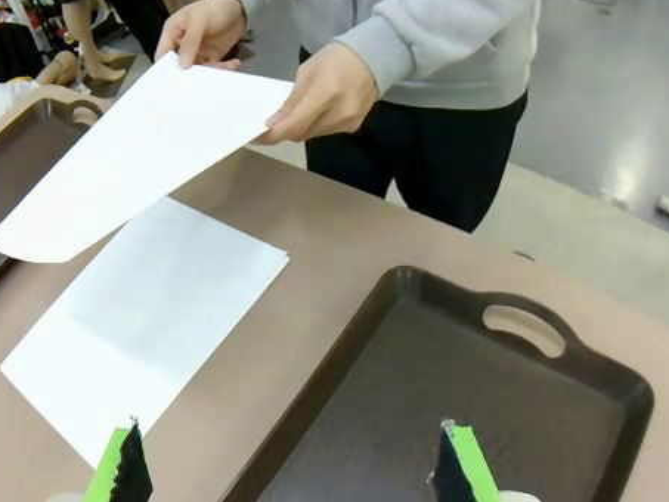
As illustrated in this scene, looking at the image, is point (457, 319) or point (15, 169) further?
point (15, 169)

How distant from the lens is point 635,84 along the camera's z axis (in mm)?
2074

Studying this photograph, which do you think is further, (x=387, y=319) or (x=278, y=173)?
(x=278, y=173)

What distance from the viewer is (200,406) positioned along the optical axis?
1.563ft

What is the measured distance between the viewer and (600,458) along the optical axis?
0.400 metres

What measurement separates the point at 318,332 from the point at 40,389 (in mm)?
310

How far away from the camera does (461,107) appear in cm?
68.3

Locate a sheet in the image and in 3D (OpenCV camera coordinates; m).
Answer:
(145, 325), at (-0.200, 0.079, 0.538)

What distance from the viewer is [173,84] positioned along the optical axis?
502 mm

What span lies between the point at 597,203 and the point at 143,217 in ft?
5.173

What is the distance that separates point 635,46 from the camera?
88.81 inches

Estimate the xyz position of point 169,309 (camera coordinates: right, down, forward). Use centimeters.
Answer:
(-17.6, 6.2, 54.8)

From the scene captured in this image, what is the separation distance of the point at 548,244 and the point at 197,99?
140.6cm

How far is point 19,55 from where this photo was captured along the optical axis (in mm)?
2365

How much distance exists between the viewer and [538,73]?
7.087 feet

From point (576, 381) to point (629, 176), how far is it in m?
1.626

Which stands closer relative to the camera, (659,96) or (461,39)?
(461,39)

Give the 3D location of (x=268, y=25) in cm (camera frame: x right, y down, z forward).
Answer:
(-32.5, -117.0, 257.5)
